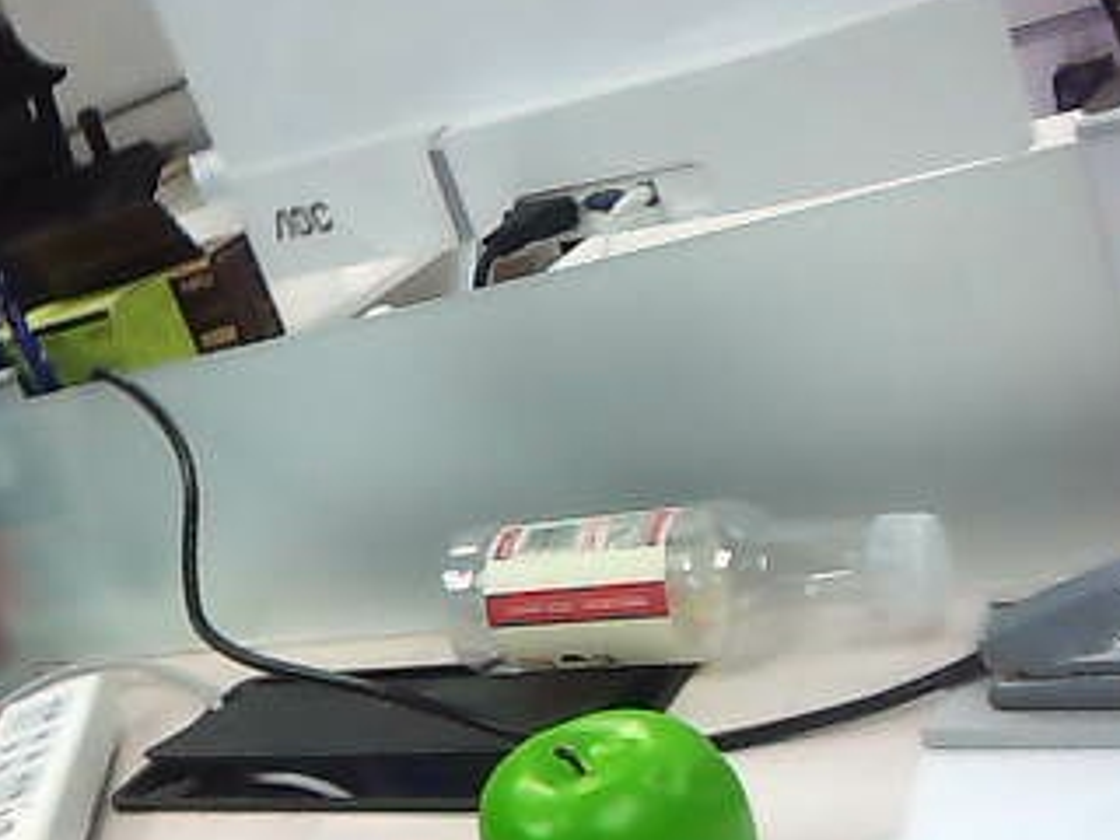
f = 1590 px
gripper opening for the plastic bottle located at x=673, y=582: 6.1 cm.
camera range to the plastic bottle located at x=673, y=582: 62.3 cm.
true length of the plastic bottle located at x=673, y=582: 20.3 cm.
